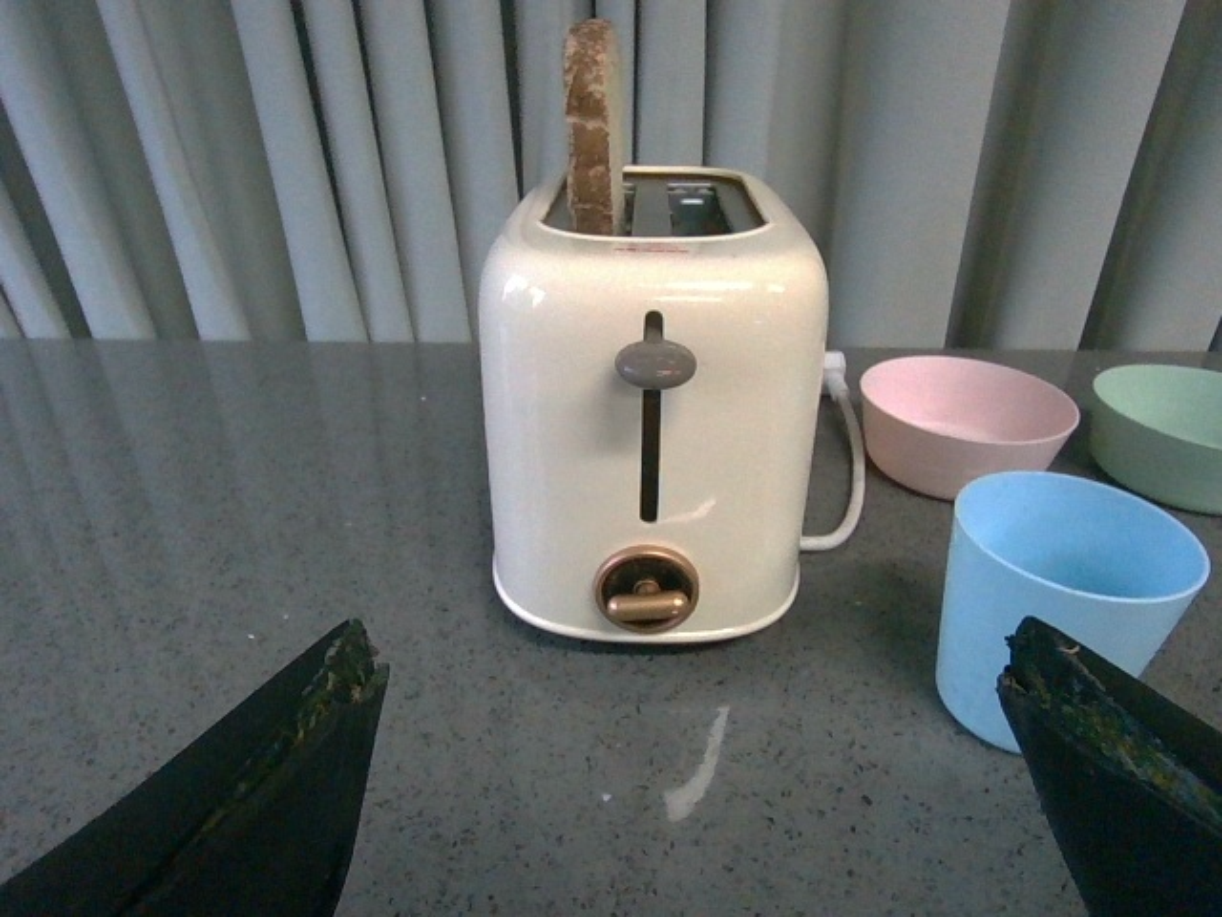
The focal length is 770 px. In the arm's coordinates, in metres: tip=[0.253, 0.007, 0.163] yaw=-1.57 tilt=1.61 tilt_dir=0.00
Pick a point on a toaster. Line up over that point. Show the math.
Toaster: at (650, 423)
Going straight down, the gripper lands: below the image
Offset right in the image: about 0.006 m
Offset up in the image: about 0.149 m
Image right, in the arm's axes = (cos(yaw), sin(yaw)) = (cos(-1.57), sin(-1.57)) = (0.001, -1.000)
Image up, in the arm's axes = (-sin(yaw), cos(yaw)) = (1.000, 0.001)
Move = offset right * image right + offset up * image up = 0.006 * (0.001, -1.000) + 0.149 * (1.000, 0.001) = (0.149, -0.006) m
New position = tip + move = (0.253, 0.007) + (0.149, -0.006) = (0.402, 0.001) m
Distance to move = sqrt(0.149^2 + (-0.006)^2) = 0.149 m
Already lined up (within 0.02 m)? 0.149 >= 0.02, so no
